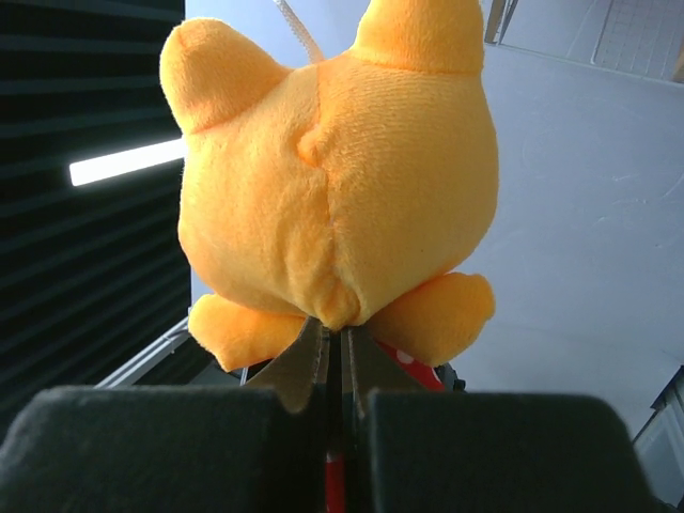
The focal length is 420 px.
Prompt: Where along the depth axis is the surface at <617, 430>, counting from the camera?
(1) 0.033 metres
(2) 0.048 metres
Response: 1

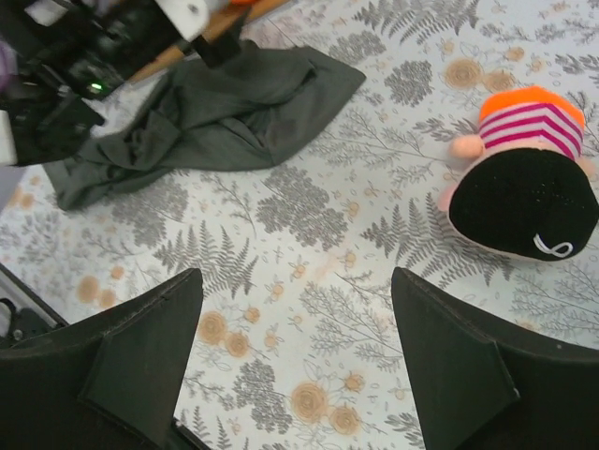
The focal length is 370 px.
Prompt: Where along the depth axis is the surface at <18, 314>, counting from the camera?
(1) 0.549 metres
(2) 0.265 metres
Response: 1

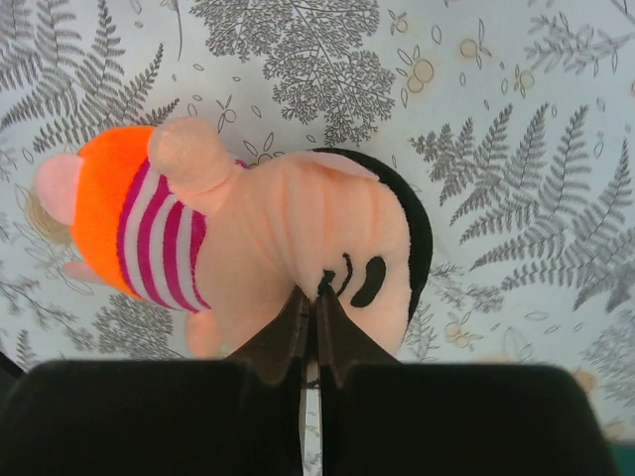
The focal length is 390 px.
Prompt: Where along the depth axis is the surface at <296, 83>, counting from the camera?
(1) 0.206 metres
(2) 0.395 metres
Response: 1

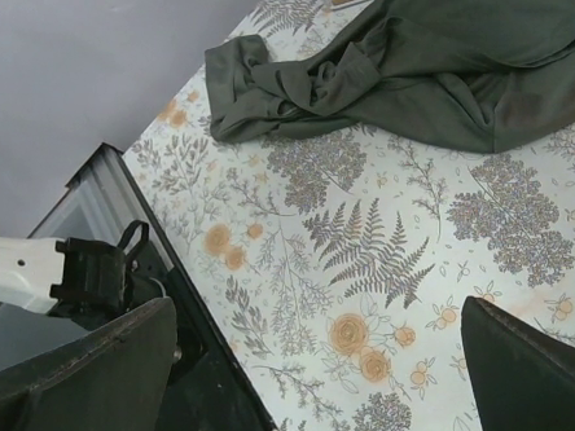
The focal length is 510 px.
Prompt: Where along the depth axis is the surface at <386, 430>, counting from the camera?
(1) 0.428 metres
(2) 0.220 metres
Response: 1

